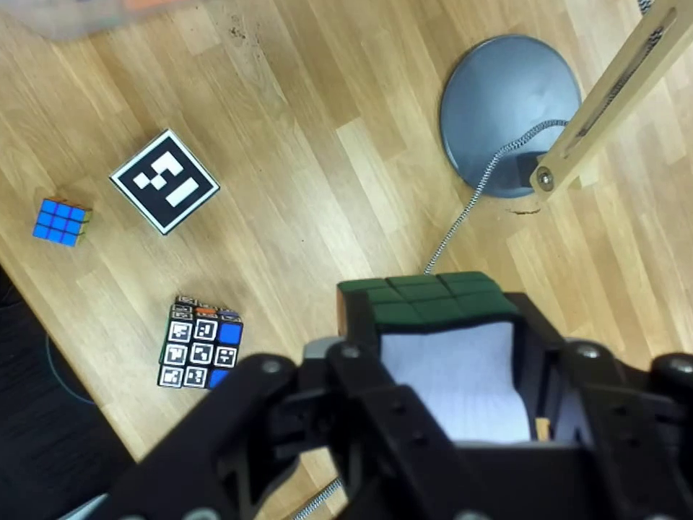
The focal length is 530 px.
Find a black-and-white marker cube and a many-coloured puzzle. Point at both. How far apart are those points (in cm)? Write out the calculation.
Black-and-white marker cube: pixel (164, 181), depth ≈ 37.9 cm
Many-coloured puzzle: pixel (203, 326), depth ≈ 40.2 cm
Difference in the image plane ≈ 10.8 cm
Depth difference = 40.2 - 37.9 = 2.3 cm
Straight-line distance = √(difference in the image plane² + depth difference²) = √(10.8² + 2.3²) = 11.0 cm
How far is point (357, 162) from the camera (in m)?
0.470
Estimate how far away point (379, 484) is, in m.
0.087
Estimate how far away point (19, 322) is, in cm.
109.0
